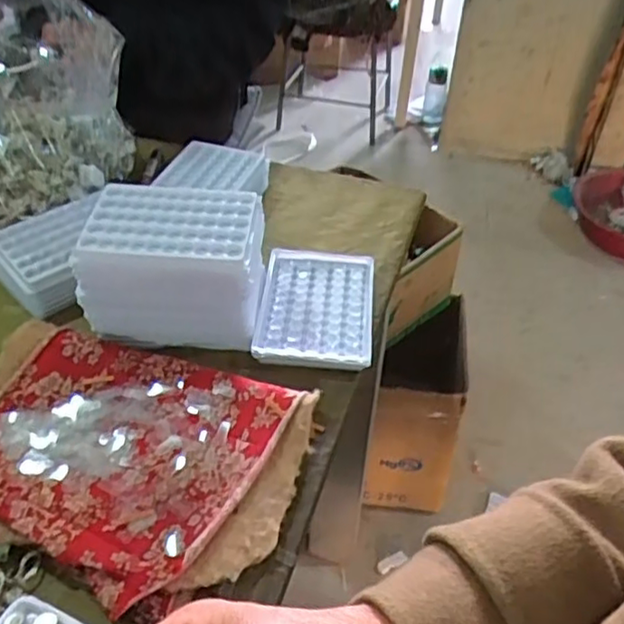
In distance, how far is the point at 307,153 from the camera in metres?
2.161

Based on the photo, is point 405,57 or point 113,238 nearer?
point 113,238

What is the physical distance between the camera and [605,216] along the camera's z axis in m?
1.807

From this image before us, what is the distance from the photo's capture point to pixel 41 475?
0.414 meters

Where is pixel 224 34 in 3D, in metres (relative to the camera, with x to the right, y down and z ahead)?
(-0.117, -0.370, 0.864)

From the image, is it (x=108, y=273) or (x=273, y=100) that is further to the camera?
(x=273, y=100)

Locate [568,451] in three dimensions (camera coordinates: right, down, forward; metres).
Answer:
(0.524, 0.286, 1.322)

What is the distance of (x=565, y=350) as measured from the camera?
5.039 feet

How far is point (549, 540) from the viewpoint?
0.273 metres

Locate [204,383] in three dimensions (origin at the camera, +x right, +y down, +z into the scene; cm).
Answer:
(-7.9, 5.3, 47.4)

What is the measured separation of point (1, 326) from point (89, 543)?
0.778 feet

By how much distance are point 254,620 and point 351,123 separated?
2.244 m

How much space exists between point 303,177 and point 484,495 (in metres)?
0.780

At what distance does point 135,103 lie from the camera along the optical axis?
3.356ft

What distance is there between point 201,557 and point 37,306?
10.83 inches

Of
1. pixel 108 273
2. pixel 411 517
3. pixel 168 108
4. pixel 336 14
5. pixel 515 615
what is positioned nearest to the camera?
pixel 515 615

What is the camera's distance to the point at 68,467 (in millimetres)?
418

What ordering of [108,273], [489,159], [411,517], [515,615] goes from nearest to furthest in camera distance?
[515,615] < [108,273] < [411,517] < [489,159]

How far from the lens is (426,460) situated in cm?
109.1

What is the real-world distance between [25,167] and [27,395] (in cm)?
23.3

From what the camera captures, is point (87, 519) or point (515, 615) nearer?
point (515, 615)

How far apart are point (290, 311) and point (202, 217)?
0.110m

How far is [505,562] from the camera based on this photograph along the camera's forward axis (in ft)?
0.877
